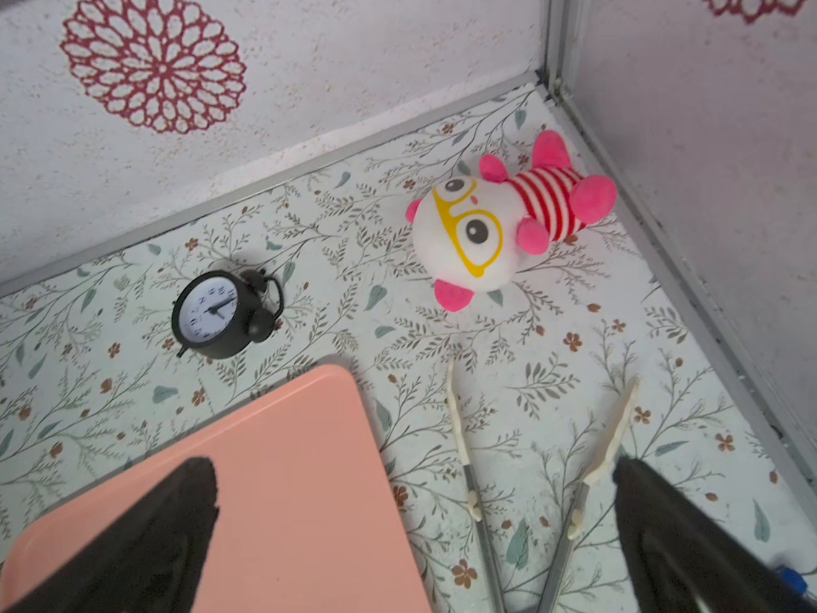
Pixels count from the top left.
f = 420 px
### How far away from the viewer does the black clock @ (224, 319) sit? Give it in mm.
The black clock @ (224, 319) sits about 459 mm away.

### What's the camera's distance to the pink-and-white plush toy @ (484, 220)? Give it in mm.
Estimated at 384 mm.

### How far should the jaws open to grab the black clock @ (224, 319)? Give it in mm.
About 116 mm across.

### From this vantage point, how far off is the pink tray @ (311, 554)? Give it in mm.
About 362 mm.

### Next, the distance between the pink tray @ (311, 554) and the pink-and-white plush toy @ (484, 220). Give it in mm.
Approximately 315 mm.

